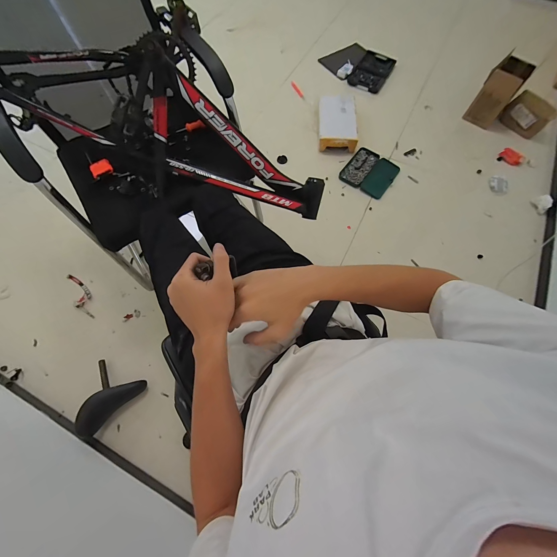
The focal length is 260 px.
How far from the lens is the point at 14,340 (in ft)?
3.379

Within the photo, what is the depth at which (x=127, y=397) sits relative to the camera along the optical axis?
0.895m

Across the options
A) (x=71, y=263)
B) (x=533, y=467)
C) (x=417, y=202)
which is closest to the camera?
(x=533, y=467)

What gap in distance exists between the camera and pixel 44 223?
1.115m

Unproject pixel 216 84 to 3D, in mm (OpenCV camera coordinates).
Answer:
(-157, -494, 654)

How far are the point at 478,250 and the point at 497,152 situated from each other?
0.624 m

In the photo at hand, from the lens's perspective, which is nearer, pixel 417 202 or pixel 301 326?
pixel 301 326

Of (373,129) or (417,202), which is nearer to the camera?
(417,202)

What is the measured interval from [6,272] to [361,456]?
1.520 m

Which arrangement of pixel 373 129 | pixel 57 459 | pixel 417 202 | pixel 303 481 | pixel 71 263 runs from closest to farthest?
pixel 303 481, pixel 57 459, pixel 71 263, pixel 417 202, pixel 373 129

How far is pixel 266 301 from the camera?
0.336 m

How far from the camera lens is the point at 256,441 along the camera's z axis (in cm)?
29.8

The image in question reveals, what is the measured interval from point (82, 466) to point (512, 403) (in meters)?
0.975

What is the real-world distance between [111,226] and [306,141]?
1.147 meters

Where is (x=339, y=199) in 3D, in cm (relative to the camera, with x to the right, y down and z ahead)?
(30.2, -39.4, 127.7)

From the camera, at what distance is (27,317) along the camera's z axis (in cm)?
105.8

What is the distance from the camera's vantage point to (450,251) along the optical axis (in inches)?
46.71

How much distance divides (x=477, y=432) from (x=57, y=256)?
144.4cm

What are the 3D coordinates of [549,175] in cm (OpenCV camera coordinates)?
(131.2, -49.6, 124.7)

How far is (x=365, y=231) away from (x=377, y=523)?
117.2cm

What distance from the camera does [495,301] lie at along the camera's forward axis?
30.6cm

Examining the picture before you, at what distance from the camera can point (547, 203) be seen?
1.214m

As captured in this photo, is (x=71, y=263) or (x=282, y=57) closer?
(x=71, y=263)
